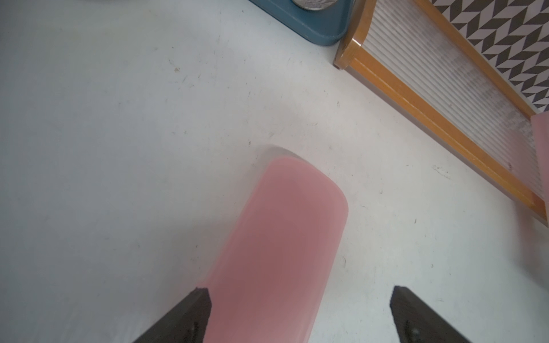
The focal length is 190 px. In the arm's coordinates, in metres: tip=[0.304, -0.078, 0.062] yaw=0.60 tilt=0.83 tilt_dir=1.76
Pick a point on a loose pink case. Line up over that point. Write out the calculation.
Loose pink case: at (285, 237)
Where the gripper would land: (265, 276)
Gap right in the picture ≈ 0.015 m
Gap up in the picture ≈ 0.025 m
Picture right, in the arm's axes = (cos(yaw), sin(yaw)) = (cos(0.60), sin(0.60)) = (0.825, 0.565)
Picture up, in the arm's axes = (-sin(yaw), cos(yaw)) = (-0.565, 0.825)
Move = gap right × picture right + gap up × picture up = 0.015 × (0.825, 0.565) + 0.025 × (-0.565, 0.825) = (-0.002, 0.029) m
Goal = tip + move = (0.304, -0.078) + (-0.002, 0.029) = (0.302, -0.049) m
Length of the move = √((-0.002)² + 0.029²) = 0.029 m
Lined up before the move (within 0.02 m)? 0.029 ≥ 0.02, so no
